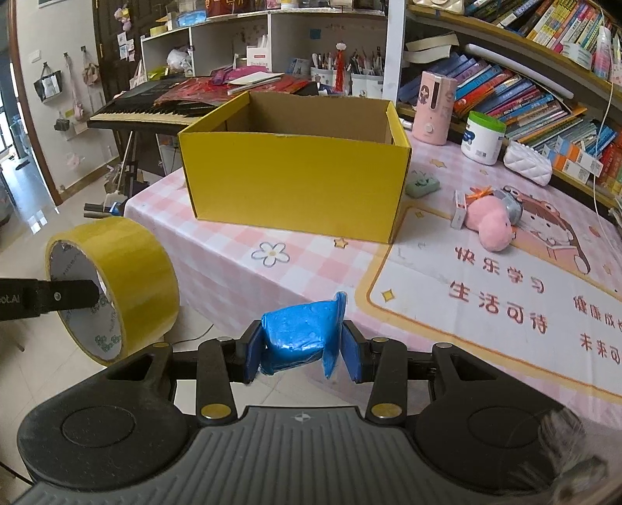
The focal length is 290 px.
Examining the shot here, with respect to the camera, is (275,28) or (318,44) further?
(318,44)

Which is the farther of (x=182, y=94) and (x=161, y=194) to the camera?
(x=182, y=94)

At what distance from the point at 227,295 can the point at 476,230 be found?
34.6 centimetres

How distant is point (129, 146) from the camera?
4.171 feet

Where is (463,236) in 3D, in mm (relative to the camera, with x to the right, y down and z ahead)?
(214, -27, 338)

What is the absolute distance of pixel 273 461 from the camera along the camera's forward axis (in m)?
0.042

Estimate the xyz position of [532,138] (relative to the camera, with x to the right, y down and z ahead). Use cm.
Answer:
(60.8, -31.1, 52.7)

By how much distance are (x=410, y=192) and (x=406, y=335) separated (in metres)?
0.238

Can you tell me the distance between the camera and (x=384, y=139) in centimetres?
43.2

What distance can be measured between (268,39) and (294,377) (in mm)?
1145

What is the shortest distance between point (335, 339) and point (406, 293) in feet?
0.557

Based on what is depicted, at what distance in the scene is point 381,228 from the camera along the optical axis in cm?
30.8

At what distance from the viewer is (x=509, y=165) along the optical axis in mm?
503

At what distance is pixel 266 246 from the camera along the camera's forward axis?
1.045 ft

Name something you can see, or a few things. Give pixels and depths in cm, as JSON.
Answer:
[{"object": "blue packet", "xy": [299, 334], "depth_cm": 12.5}, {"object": "pink checked table", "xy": [241, 249], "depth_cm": 31.4}, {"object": "pink plush toy", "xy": [490, 225], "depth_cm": 30.6}, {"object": "open yellow box", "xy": [296, 183], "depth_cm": 28.9}]

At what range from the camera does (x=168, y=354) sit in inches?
3.17

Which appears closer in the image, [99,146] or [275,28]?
[275,28]

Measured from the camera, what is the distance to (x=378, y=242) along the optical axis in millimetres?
325
